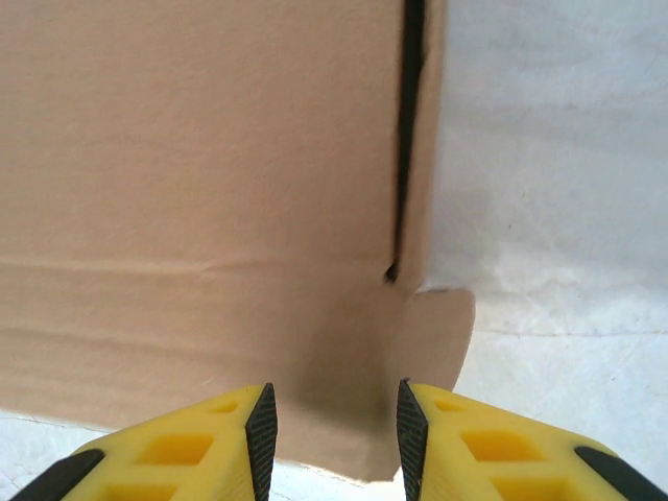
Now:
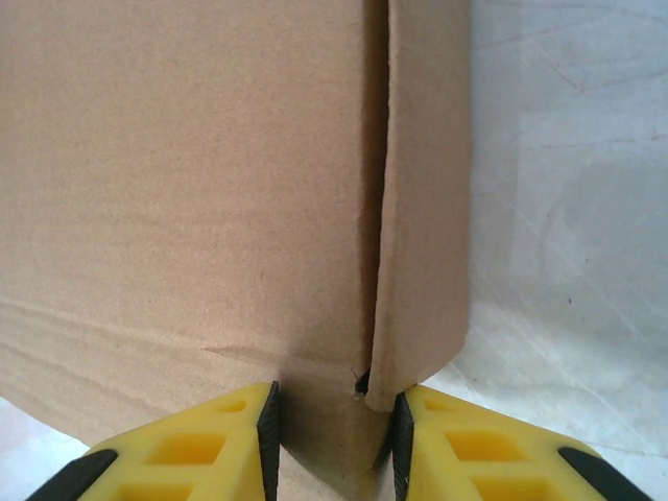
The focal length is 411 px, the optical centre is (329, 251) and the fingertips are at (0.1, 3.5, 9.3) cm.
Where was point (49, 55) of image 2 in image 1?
out of view
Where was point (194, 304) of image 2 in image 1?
[197, 224]
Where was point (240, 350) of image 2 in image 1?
[253, 265]
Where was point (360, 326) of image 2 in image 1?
[390, 224]
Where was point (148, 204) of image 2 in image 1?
[142, 123]
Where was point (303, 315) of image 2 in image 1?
[331, 221]
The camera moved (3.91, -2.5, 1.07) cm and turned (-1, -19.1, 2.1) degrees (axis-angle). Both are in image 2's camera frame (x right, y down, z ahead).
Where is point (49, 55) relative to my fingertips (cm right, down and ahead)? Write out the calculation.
In image 1: out of view, so can't triangulate
Depth ≈ 15.9 cm
Right of the camera = (x - centre x) · depth / focal length = (49 - 329) · 15.9 / 411 = -10.8 cm
Down from the camera = (y - centre y) · depth / focal length = (55 - 251) · 15.9 / 411 = -7.6 cm
Offset = (right, down, depth) - fingertips = (-10.8, -7.6, 15.9) - (0.1, 3.5, 9.3) = (-10.9, -11.1, 6.6) cm
Would the fingertips close on that exact spot? no
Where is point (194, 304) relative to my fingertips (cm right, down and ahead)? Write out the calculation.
In image 1: (197, 224)
Lens distortion: small
Corrected for the turn = (197, 224) rotated by (1, 19.1, -2.1) degrees = (337, 220)
Disparity in x = 337 - 194 = 143 px
Pixels from centre = 337 - 329 = 8 px
Depth = (focal length · move right - pixels from centre · move ahead) / disparity = (411 · 3.91 - 8 · 1.07) / 143 = (1607.01 - 8.56) / 143 = 1598.45 / 143 = 11.2 cm
Right of the camera = (x - centre x) · depth / focal length = (194 - 329) · 11.2 / 411 = -3.7 cm
Down from the camera = (y - centre y) · depth / focal length = (304 - 251) · 11.2 / 411 = 1.4 cm
Offset = (right, down, depth) - fingertips = (-3.7, 1.4, 11.2) - (0.1, 3.5, 9.3) = (-3.8, -2.1, 1.9) cm
Would the fingertips close on that exact spot? no
